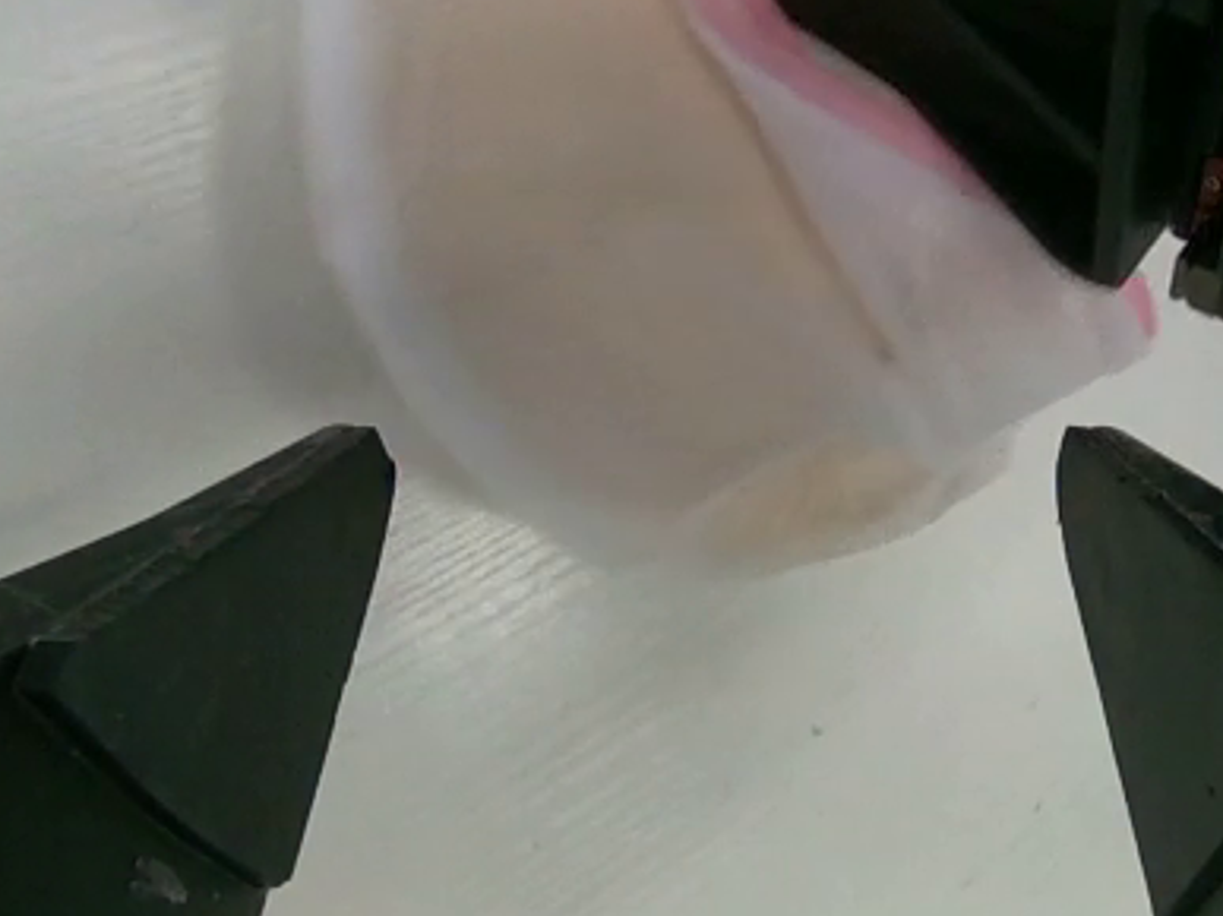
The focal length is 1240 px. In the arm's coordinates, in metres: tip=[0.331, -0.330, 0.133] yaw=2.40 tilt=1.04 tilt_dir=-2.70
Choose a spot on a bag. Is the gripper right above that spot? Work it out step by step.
Bag: pixel (649, 361)
Going straight down, the gripper lands at: (418, 413)
Error right in the picture ≈ 0.044 m
Error up in the picture ≈ 0.011 m
Picture right, in the arm's axes = (cos(yaw), sin(yaw)) = (cos(2.40), sin(2.40)) = (-0.737, 0.675)
Picture up, in the arm's axes = (-sin(yaw), cos(yaw)) = (-0.675, -0.737)
Move = error right · picture right + error up · picture up = 0.044 · (-0.737, 0.675) + 0.011 · (-0.675, -0.737) = (-0.040, 0.022) m
Target = tip + move = (0.331, -0.330) + (-0.040, 0.022) = (0.291, -0.308) m
Length of the move = √((-0.040)² + 0.022²) = 0.046 m
Lined up (within 0.02 m)? 0.046 ≥ 0.02, so no
